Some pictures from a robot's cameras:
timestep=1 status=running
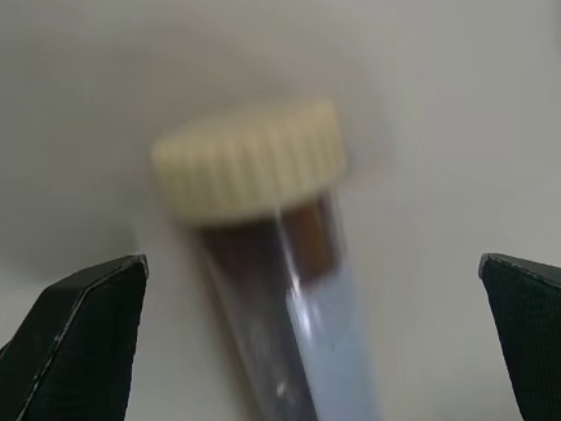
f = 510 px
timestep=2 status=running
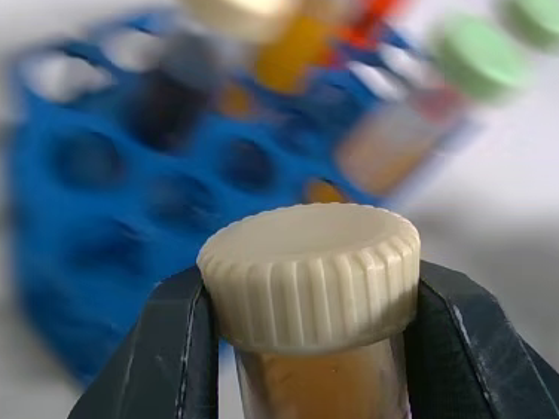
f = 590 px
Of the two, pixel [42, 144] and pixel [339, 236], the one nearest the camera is pixel [339, 236].
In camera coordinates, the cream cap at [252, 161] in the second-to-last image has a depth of 9.0 cm.
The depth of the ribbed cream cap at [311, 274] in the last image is 8.1 cm.
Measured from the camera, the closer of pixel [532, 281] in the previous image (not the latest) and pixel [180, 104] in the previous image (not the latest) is pixel [532, 281] in the previous image (not the latest).
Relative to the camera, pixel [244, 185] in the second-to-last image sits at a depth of 9.1 cm.
